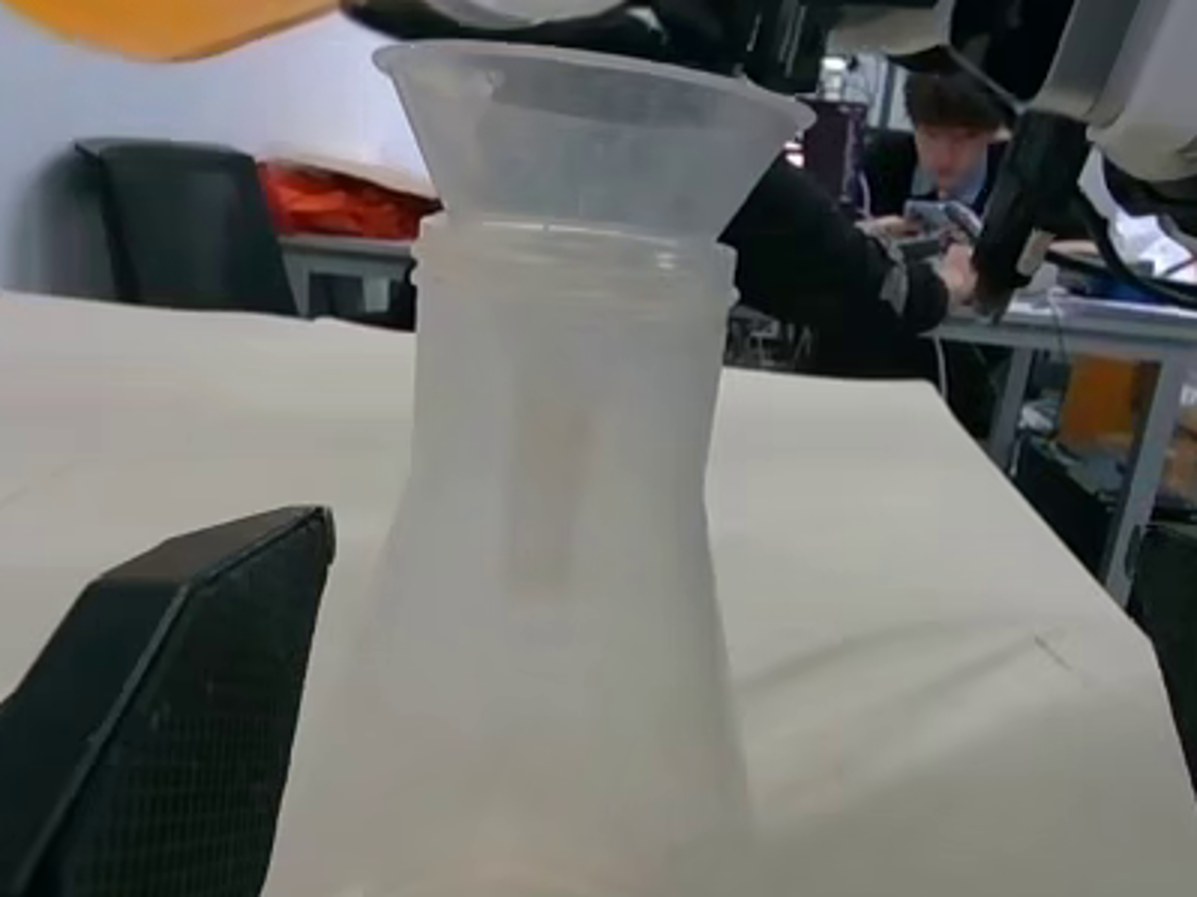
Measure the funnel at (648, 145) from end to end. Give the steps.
True size ≈ 4.4 cm
Opposite edges: (412, 124), (776, 157)
Apparent size = √((776 - 412)² + (157 - 124)²) = 365 px
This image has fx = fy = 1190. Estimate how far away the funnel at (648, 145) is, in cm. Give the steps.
Distance = focal length × true size / apparent size = 1190 × 4.4 / 365 = 14.3 cm
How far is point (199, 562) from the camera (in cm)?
8.0
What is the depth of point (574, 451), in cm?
14.8
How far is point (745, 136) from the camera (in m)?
0.137
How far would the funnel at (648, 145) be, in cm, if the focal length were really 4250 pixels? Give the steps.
Distance = focal length × true size / apparent size = 4250 × 4.4 / 365 = 51.2 cm
